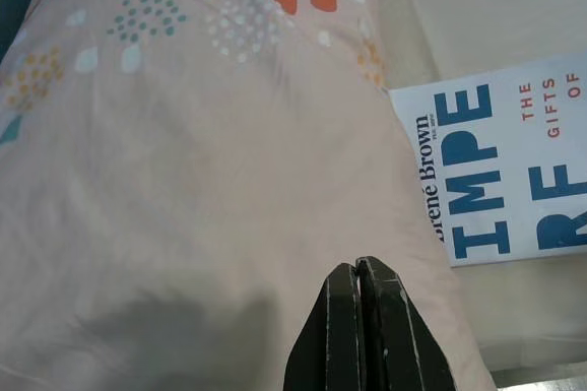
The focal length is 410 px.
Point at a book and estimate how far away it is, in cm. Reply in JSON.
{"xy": [539, 160], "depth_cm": 31.0}
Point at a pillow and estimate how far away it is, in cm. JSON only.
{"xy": [202, 243], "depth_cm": 23.4}
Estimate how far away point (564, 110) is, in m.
0.30
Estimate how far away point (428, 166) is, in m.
0.33
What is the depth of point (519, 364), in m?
0.34
